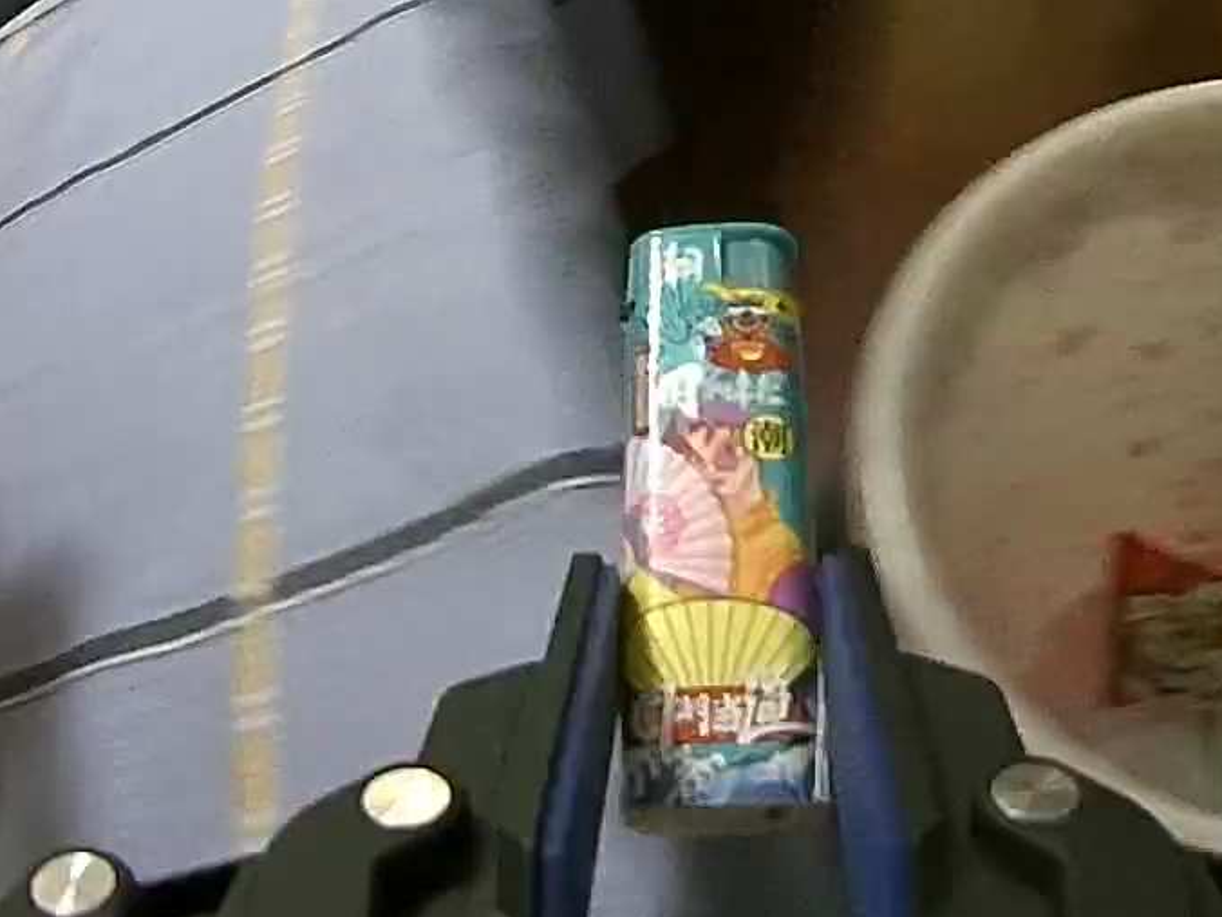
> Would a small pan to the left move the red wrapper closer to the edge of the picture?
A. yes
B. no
A
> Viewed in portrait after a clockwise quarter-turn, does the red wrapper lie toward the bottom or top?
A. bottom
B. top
A
